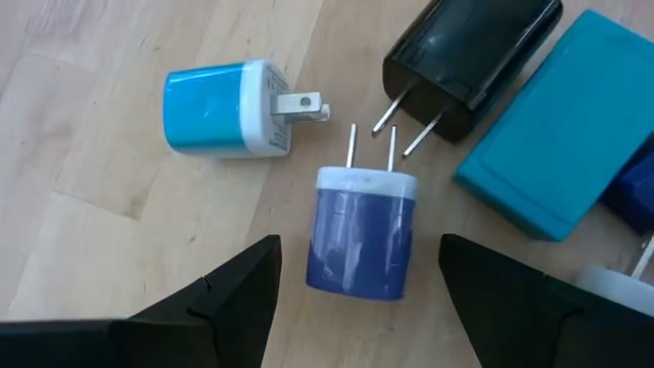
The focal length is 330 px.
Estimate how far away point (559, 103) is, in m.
0.095
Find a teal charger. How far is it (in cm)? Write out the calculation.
Pixel: (542, 167)
Opposite edges: (523, 88), (622, 166)
Apparent span = √((622 - 523)² + (166 - 88)²) = 126 px
True span ≈ 3.4 cm
Depth = focal length · true span / apparent span = 330 · 3.4 / 126 = 8.9 cm
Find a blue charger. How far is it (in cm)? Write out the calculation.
Pixel: (232, 107)
Opposite edges: (162, 112), (328, 106)
Apparent span = √((328 - 162)² + (112 - 106)²) = 166 px
True span ≈ 5.3 cm
Depth = focal length · true span / apparent span = 330 · 5.3 / 166 = 10.5 cm
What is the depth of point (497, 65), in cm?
8.6
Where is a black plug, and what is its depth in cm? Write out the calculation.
Pixel: (455, 60)
Opposite edges: (412, 24), (500, 94)
Apparent span = √((500 - 412)² + (94 - 24)²) = 112 px
True span ≈ 3.1 cm
Depth = focal length · true span / apparent span = 330 · 3.1 / 112 = 9.1 cm
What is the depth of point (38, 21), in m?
0.159
